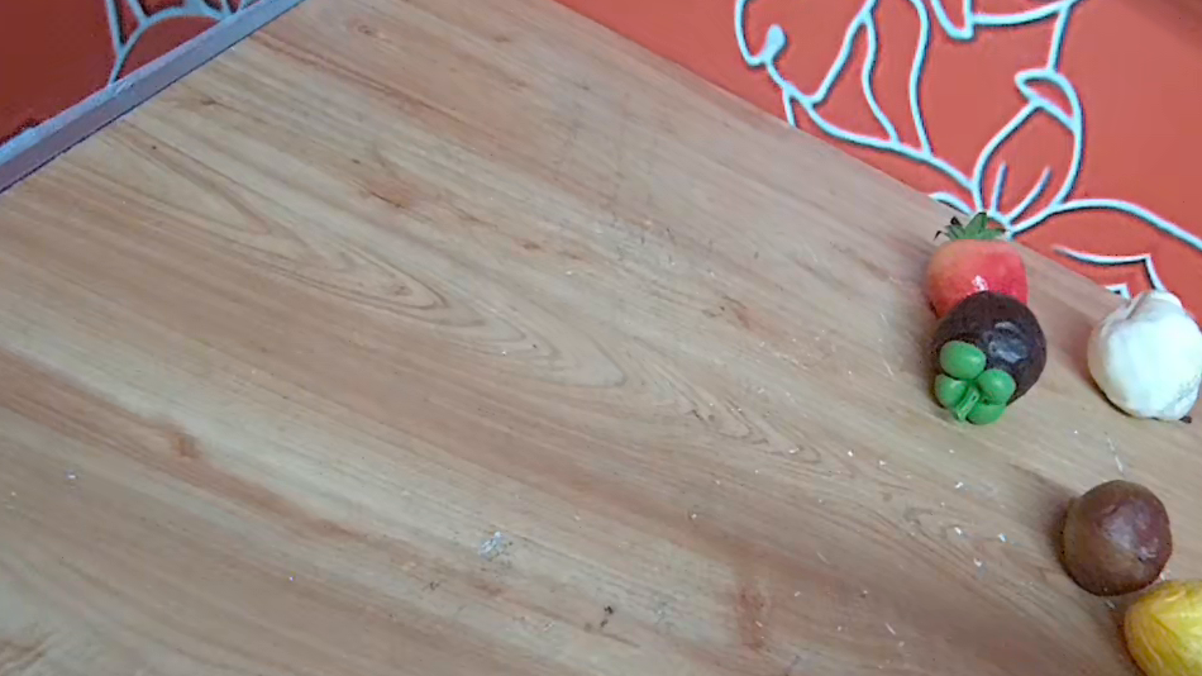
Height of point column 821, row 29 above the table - 6.5 cm
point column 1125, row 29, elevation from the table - 15.1 cm
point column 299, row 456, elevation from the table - 0.0 cm
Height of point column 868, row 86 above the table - 4.7 cm
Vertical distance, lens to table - 26.1 cm
